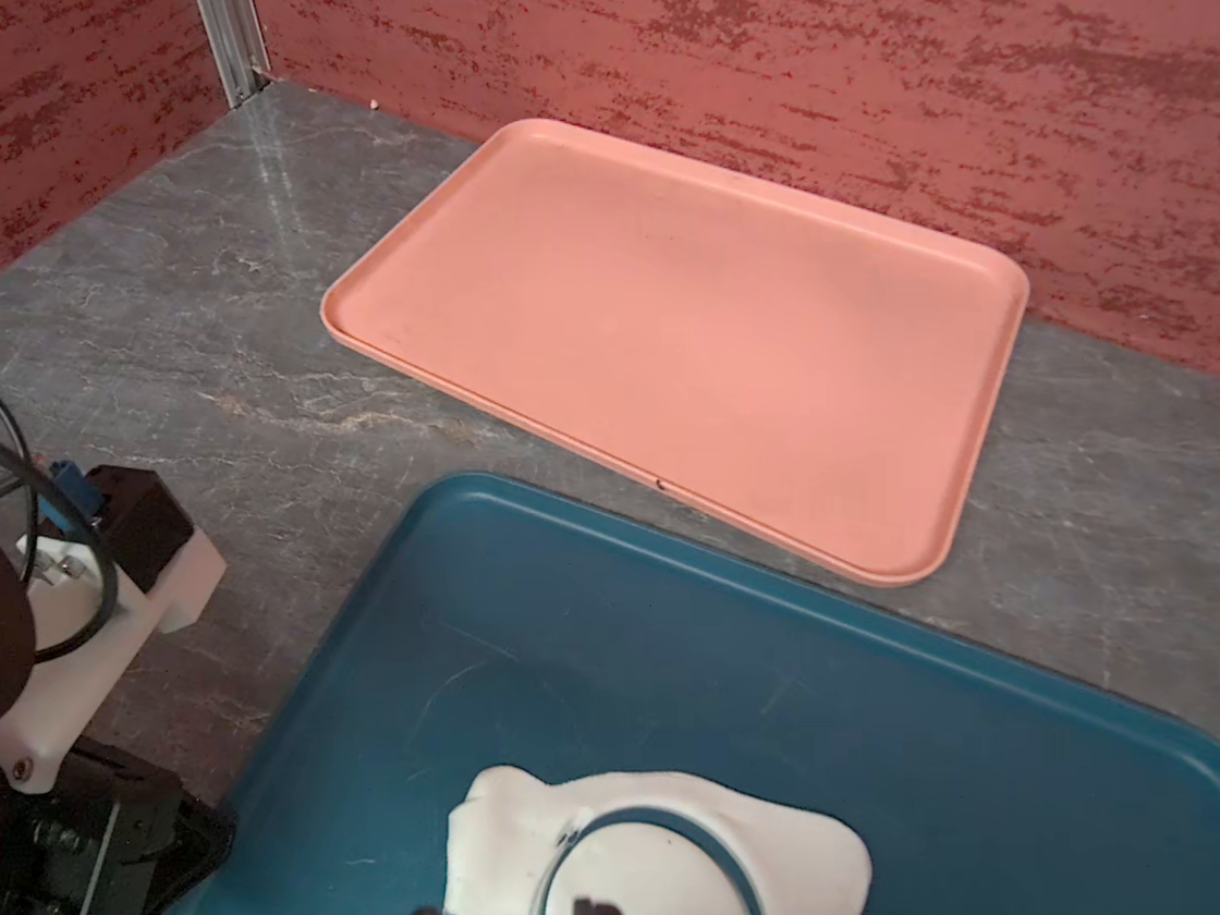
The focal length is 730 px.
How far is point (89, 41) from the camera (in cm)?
58.1
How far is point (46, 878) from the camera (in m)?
0.20
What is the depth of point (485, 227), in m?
0.52
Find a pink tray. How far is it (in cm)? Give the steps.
Location: (741, 337)
Opposite edges: (377, 245), (984, 433)
Size in the image = sqrt((984 - 377)^2 + (433 - 245)^2) = 635 px
Real size: about 38.5 cm
Depth = focal length * real size / size in the image = 730 * 38.5 / 635 = 44.3 cm
